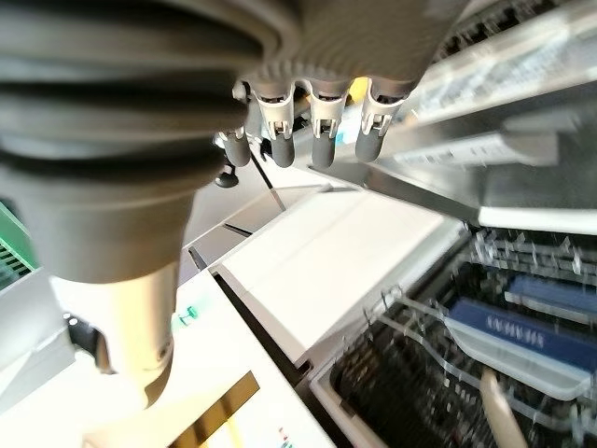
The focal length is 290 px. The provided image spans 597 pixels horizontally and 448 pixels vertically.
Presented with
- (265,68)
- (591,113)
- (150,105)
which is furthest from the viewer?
(591,113)

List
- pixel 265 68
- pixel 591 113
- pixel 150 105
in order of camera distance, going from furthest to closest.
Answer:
pixel 591 113 > pixel 265 68 > pixel 150 105

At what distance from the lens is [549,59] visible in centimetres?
13.4

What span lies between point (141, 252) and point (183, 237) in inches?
0.40

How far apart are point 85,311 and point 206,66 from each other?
55 millimetres

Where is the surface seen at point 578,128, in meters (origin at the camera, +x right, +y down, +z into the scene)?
(0.159, -0.058, 0.157)

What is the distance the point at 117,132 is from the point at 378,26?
62 mm

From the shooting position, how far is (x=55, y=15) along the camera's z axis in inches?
1.82

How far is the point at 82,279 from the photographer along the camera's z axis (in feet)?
0.184

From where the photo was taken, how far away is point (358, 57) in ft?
0.243

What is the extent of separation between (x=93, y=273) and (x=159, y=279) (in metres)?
0.013

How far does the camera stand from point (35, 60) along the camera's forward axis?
1.94 inches

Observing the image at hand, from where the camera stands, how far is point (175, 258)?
0.067m

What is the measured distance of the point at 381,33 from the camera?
6.9 cm

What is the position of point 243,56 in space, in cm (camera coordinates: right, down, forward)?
(-0.7, -2.9, 4.7)

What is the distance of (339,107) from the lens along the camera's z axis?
14.6 centimetres

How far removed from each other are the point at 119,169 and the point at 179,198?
1.1 centimetres

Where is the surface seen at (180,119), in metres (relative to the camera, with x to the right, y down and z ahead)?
(-0.016, -0.018, 0.044)

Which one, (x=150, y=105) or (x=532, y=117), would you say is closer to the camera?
(x=150, y=105)

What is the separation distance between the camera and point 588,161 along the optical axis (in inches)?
7.36

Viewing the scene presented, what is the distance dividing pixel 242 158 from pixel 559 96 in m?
0.166

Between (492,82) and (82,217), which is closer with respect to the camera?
(82,217)

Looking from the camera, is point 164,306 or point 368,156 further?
point 368,156
